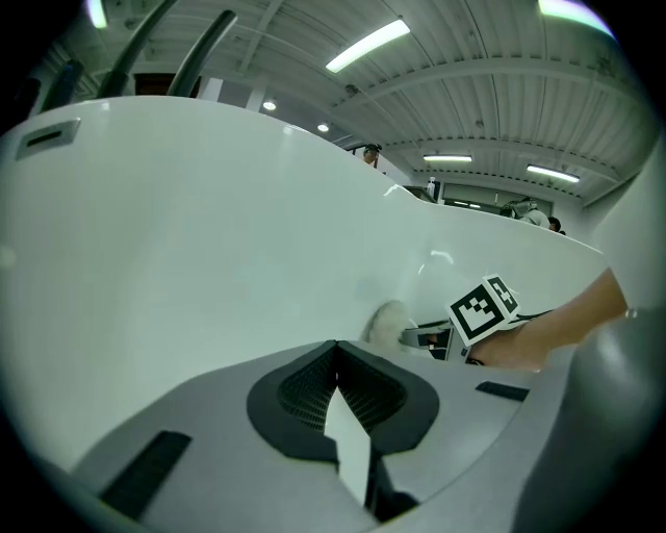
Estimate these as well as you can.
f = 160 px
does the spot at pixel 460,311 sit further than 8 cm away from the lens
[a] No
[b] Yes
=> [b] Yes
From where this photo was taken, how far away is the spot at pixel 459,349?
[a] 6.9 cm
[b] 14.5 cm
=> [b] 14.5 cm
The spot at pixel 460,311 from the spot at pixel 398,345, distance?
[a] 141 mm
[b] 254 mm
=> [a] 141 mm
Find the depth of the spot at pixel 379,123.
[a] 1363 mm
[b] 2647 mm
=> [b] 2647 mm
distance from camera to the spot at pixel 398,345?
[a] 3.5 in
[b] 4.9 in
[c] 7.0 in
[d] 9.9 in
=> [d] 9.9 in
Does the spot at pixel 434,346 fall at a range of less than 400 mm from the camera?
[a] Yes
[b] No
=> [a] Yes
